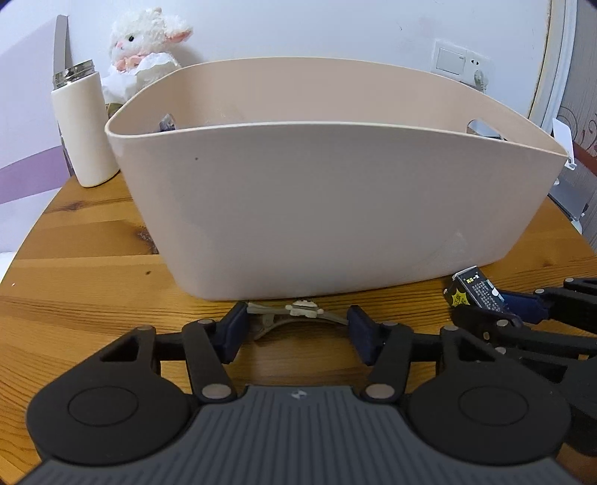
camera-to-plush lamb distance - 30.8 centimetres
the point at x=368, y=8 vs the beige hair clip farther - The point at x=368, y=8
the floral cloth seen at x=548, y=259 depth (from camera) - Not in view
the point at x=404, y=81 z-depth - 25.3 centimetres
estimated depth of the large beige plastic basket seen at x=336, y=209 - 11.0 centimetres
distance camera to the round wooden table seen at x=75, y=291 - 16.7 centimetres
